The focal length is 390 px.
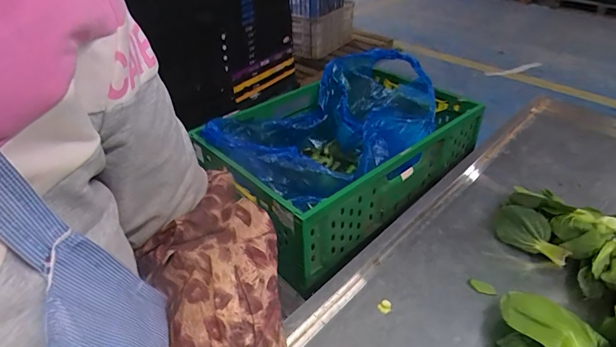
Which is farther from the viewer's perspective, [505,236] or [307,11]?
[307,11]

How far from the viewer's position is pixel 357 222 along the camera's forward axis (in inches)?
29.56

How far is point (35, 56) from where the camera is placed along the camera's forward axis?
0.154 metres

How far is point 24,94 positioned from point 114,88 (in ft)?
0.185

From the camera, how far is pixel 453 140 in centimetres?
91.1

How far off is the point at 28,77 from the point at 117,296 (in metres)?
0.116

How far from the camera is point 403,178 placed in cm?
81.6

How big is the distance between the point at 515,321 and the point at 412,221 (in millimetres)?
191

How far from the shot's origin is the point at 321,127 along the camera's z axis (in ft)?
3.614

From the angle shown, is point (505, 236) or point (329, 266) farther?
point (329, 266)

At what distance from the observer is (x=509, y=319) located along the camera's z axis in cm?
42.0

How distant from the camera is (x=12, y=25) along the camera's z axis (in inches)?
6.06

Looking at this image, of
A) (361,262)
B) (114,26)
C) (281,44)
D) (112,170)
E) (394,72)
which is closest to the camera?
(114,26)

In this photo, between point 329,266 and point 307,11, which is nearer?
point 329,266

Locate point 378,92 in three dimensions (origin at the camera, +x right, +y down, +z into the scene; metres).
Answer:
(0.191, -0.220, 1.054)

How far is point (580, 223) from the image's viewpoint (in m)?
0.506

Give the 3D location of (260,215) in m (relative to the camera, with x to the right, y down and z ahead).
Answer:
(-0.045, 0.039, 0.364)

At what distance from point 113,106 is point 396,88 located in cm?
92.7

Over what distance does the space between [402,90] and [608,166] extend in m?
0.484

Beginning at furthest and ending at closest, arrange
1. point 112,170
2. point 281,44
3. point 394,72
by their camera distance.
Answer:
point 281,44 > point 394,72 > point 112,170

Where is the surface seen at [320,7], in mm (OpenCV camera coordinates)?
(80, -1021, 2396)

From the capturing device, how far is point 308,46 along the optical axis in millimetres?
2591

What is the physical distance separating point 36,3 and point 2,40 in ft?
0.071
